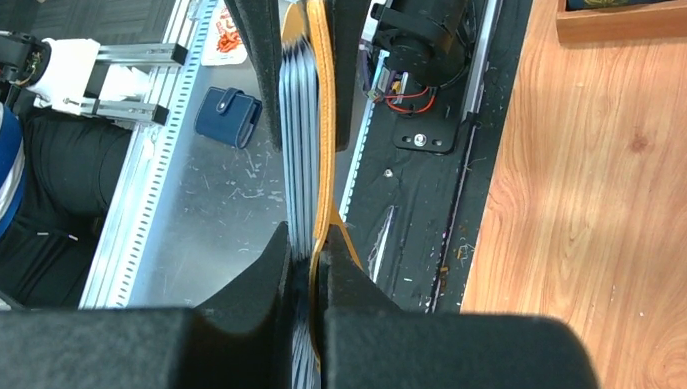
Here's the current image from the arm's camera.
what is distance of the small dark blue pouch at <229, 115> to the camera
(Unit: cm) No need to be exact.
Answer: 60 cm
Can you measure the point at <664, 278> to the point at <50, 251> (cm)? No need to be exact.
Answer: 104 cm
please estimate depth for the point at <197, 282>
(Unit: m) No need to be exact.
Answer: 0.60 m
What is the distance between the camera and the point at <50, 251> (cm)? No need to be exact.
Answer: 90 cm
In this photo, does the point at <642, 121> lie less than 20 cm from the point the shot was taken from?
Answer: No
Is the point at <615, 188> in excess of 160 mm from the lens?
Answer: Yes
